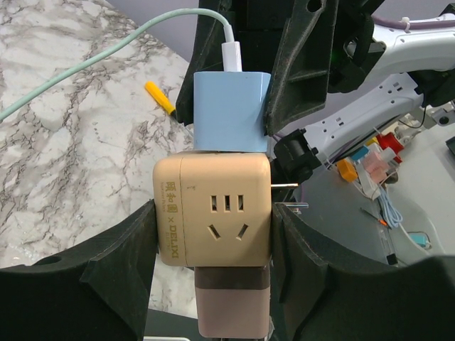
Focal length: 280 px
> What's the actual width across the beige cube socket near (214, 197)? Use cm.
about 5.5 cm
